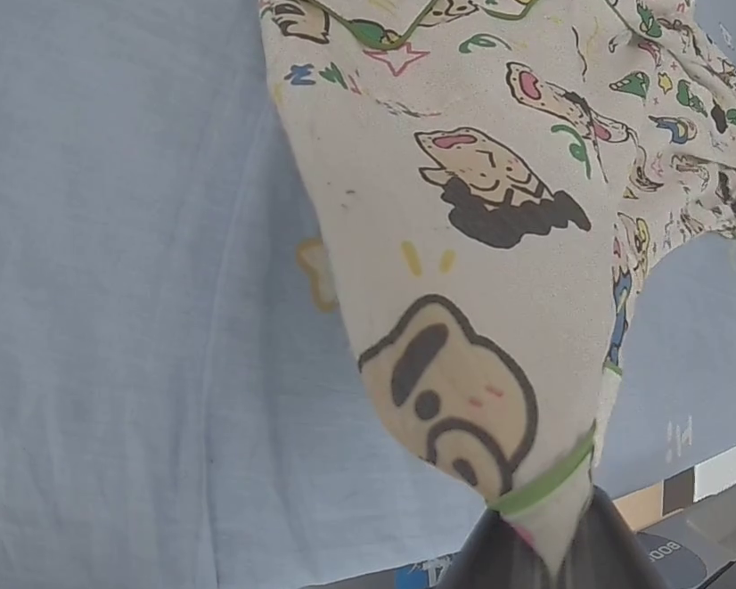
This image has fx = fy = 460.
From the lens, the spot at column 143, row 453 is about 16.3cm away.
Seen from the camera, the spot at column 341, row 424 lies at a depth of 19.6cm.
Measured from the camera, the farther of the spot at column 260, row 237 and the spot at column 695, row 454 is the spot at column 695, row 454.
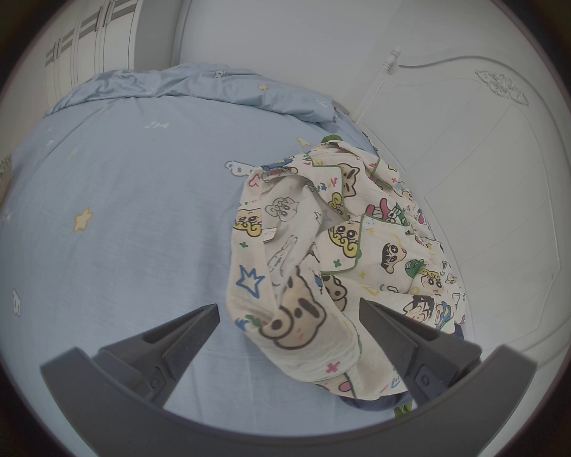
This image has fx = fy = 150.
From the lens, the spot at column 381, row 170 is about 19.7cm away.
Seen from the camera, the spot at column 361, row 166 lies at a depth of 18.2cm.
Measured from the camera, the farther of the spot at column 224, row 190 and the spot at column 236, row 112 is the spot at column 236, row 112.
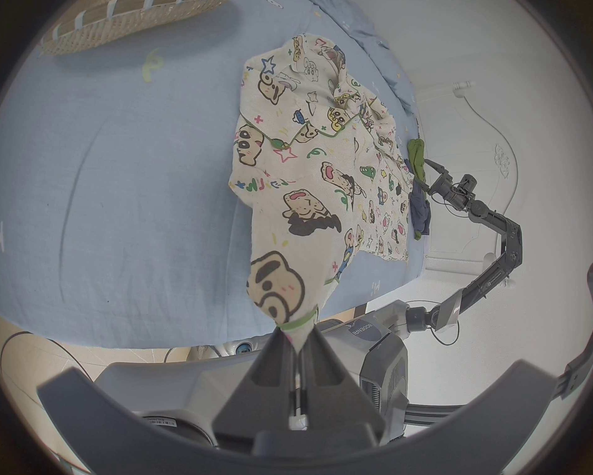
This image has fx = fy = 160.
From the lens, the spot at column 222, row 248 is about 14.0cm away.
Seen from the camera, the spot at column 298, row 119 lies at a depth of 18.0cm.
Measured from the camera, the farther of the spot at column 216, row 148 and the spot at column 416, row 241 is the spot at column 416, row 241.
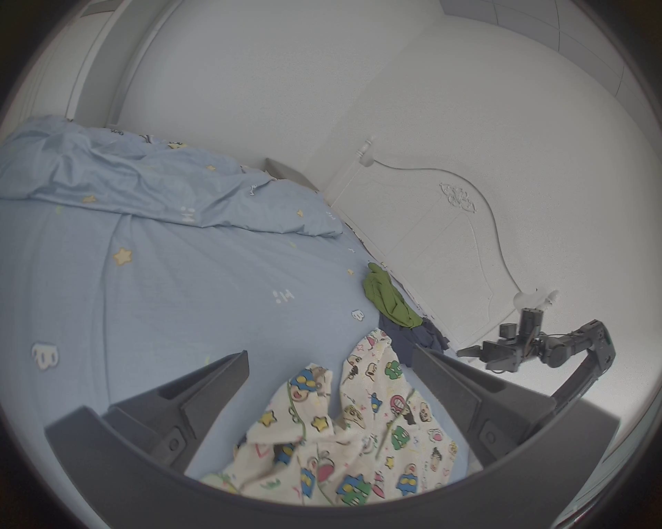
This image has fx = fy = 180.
From the lens, the spot at column 200, row 179 is about 38.0cm away.
Seen from the camera, the spot at column 448, row 266 lies at a depth of 80.9cm.
Measured from the camera, the farther of the spot at column 367, row 282 and the spot at column 322, row 395 is the spot at column 367, row 282.
